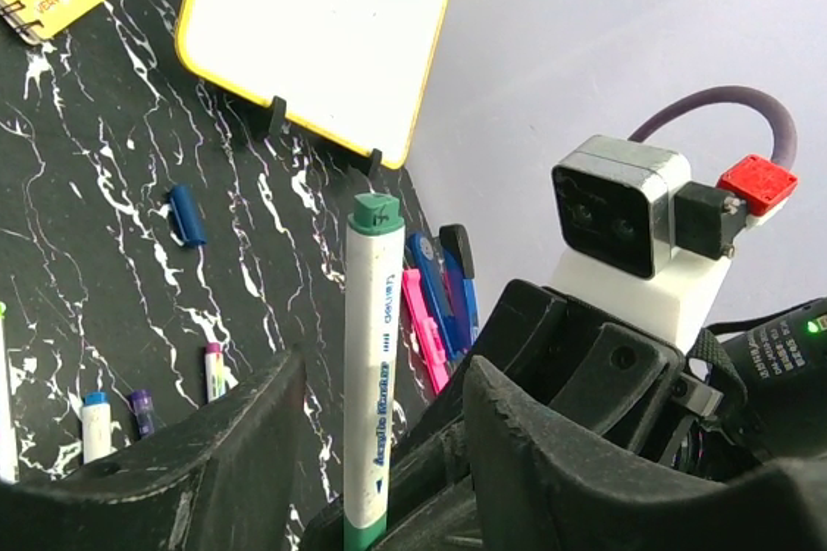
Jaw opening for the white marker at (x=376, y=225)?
1.2 centimeters

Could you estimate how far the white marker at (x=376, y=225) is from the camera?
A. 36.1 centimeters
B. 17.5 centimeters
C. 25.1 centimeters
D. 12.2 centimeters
D.

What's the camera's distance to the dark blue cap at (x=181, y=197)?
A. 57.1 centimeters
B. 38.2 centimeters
B.

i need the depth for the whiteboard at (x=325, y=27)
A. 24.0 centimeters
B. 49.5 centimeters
B.

